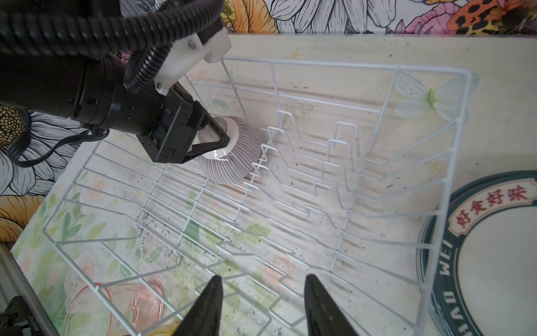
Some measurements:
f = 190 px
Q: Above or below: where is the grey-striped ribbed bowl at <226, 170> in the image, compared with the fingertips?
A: In the image, the grey-striped ribbed bowl at <226, 170> is above the fingertips.
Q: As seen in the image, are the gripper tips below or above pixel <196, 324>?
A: In the image, the gripper tips are above pixel <196, 324>.
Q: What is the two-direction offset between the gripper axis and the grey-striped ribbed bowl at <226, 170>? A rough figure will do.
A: Move 0.05 meters left and 0.03 meters down.
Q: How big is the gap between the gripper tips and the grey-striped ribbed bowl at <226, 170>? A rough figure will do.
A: Estimated at 0.20 meters.
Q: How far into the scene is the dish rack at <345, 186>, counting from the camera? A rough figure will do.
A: Approximately 0.25 meters.
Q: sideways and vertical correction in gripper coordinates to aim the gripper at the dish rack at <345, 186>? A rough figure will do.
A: It's 0.11 meters right and 0.04 meters down.
